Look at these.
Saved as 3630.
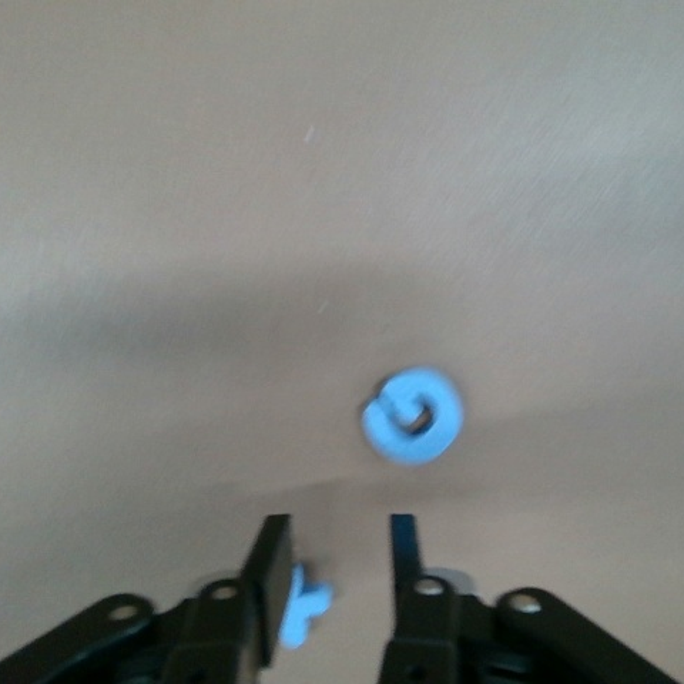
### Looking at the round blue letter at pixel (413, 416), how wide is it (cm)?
about 3.5 cm

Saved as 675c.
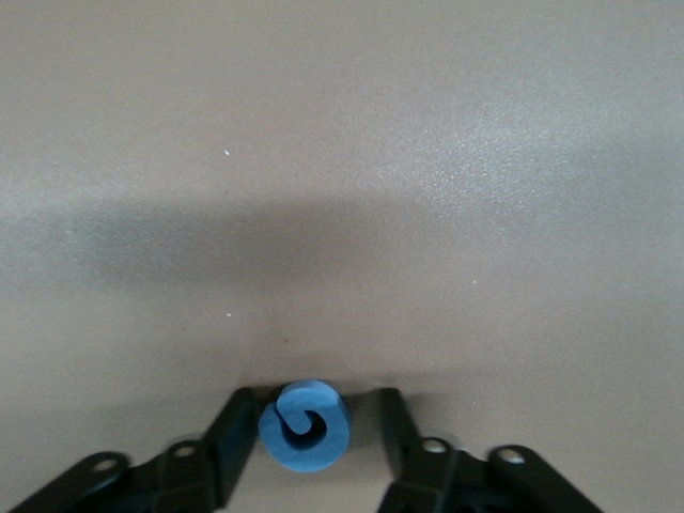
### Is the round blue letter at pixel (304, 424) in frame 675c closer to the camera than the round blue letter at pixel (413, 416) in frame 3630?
yes

